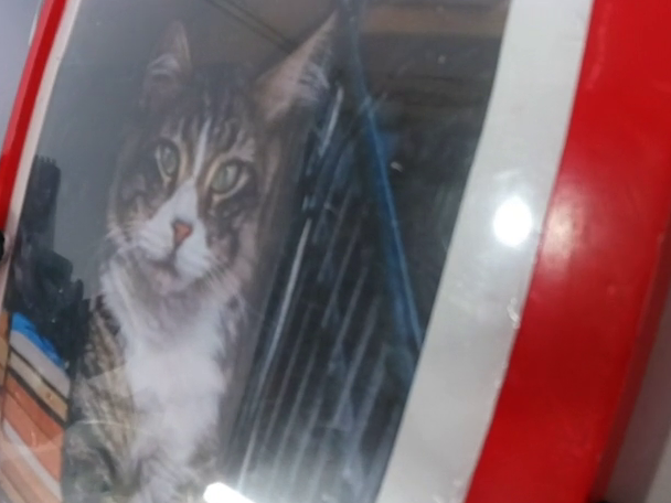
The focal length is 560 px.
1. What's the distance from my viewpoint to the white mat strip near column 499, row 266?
It's about 11.4cm away.
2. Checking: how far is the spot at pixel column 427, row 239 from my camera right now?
Around 12.5cm.
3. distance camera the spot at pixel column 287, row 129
It's roughly 16.1cm from the lens.
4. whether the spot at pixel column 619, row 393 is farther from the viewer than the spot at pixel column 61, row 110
No.
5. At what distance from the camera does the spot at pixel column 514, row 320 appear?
It's about 10.9cm away.
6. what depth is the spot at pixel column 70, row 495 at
That's 20.7cm.
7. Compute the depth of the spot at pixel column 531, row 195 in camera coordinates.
Depth: 11.1cm.
